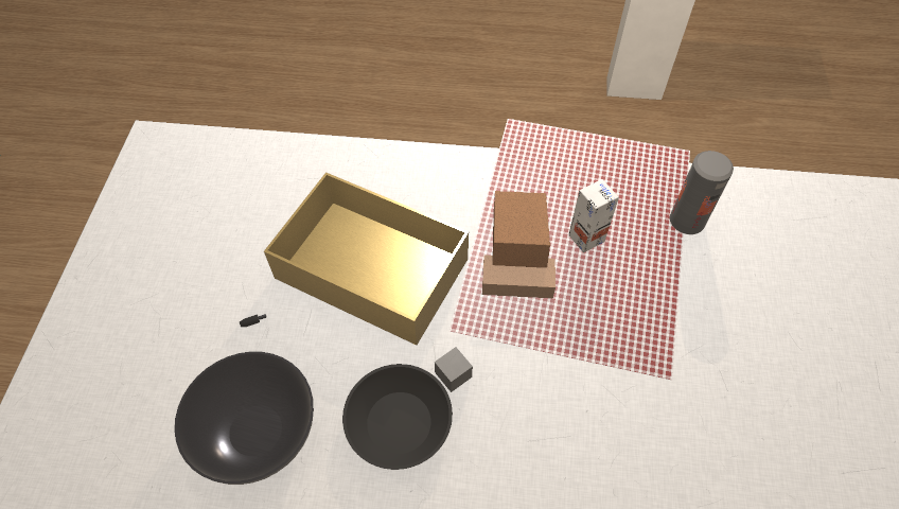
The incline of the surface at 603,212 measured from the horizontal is 90 degrees.
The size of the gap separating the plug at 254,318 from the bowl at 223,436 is 8.0 cm.
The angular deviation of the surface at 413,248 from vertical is 90 degrees.
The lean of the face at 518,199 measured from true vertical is 73 degrees.
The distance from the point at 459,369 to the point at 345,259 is 25.2 cm.
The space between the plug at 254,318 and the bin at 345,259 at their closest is 5.6 cm.
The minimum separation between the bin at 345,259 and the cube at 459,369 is 4.7 cm.
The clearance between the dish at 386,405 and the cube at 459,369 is 0.9 cm.
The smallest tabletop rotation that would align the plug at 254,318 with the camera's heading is 68 degrees.
